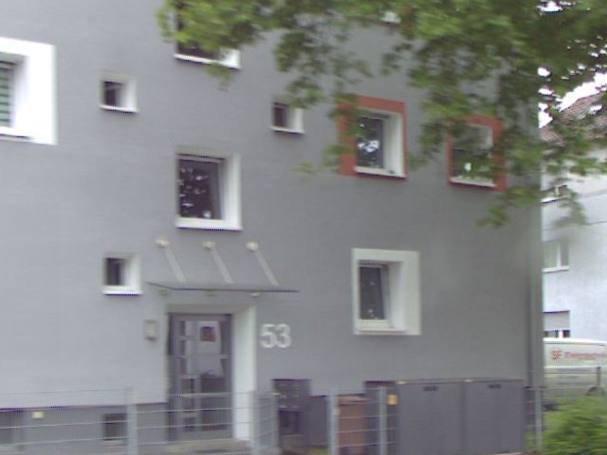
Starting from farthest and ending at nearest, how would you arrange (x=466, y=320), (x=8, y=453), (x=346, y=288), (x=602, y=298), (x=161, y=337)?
1. (x=602, y=298)
2. (x=466, y=320)
3. (x=346, y=288)
4. (x=161, y=337)
5. (x=8, y=453)

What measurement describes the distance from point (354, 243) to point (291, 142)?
7.03 ft

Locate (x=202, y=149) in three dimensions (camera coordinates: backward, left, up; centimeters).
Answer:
(-1624, 175, 127)

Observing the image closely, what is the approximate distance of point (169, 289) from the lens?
596 inches

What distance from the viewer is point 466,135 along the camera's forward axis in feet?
37.5

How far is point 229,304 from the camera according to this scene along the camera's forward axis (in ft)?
53.1

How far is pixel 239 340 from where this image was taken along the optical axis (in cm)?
1610

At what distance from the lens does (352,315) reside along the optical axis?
1713 cm

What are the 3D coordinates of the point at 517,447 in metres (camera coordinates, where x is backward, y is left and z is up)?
(-15.47, -3.61, -3.55)

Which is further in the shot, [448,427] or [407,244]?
[407,244]

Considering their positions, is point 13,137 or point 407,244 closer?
point 13,137

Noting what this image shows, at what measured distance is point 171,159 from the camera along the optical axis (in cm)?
1547

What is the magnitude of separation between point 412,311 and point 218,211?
430cm

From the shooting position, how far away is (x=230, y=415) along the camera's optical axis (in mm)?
16059

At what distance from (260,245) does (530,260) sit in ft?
21.8

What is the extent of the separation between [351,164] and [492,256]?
3874 mm

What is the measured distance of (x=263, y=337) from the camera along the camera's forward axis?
52.7 feet

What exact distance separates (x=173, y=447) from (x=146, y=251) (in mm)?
3198

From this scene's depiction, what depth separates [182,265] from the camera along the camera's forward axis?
50.4ft

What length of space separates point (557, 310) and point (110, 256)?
79.1 feet

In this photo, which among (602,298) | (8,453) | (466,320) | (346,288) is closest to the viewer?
(8,453)

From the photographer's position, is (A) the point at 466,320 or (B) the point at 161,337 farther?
(A) the point at 466,320

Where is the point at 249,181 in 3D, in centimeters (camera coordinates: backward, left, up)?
(-1626, 95, 74)
